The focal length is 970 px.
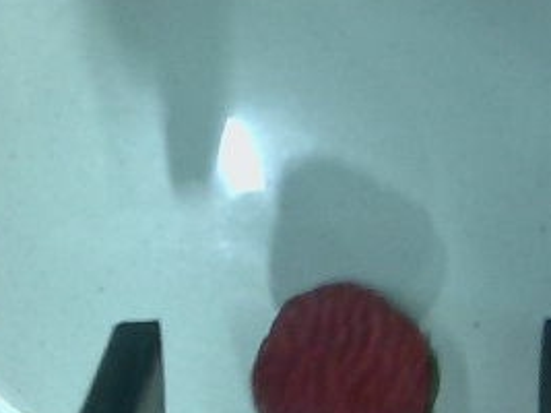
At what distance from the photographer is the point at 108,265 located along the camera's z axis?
17.8 cm

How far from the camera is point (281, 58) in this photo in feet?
0.50

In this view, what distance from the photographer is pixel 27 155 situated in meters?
0.17

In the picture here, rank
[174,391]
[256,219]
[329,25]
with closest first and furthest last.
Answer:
1. [329,25]
2. [256,219]
3. [174,391]

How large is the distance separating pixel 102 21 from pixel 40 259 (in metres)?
0.05

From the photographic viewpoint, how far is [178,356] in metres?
0.19

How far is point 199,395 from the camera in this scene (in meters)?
0.20

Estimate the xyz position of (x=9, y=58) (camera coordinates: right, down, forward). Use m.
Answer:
(-0.043, -0.024, 0.155)

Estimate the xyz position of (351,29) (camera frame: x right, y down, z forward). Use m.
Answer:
(0.012, -0.028, 0.150)

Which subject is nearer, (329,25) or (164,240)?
(329,25)

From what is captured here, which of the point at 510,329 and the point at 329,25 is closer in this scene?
the point at 329,25

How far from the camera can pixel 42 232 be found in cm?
17.4

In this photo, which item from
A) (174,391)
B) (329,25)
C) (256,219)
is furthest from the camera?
(174,391)

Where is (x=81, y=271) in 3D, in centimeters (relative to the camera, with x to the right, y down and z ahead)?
(-3.6, 1.2, 17.9)

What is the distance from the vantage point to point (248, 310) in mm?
183

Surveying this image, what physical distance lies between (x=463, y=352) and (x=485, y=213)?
1.25 inches

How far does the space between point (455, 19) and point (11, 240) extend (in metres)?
0.09

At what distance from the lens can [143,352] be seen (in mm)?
139

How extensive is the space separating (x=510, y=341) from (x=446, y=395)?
0.059 ft

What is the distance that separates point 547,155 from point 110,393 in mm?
82

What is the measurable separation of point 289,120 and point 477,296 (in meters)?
0.05

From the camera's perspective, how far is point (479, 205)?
0.17 meters

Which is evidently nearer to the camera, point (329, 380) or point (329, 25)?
point (329, 25)
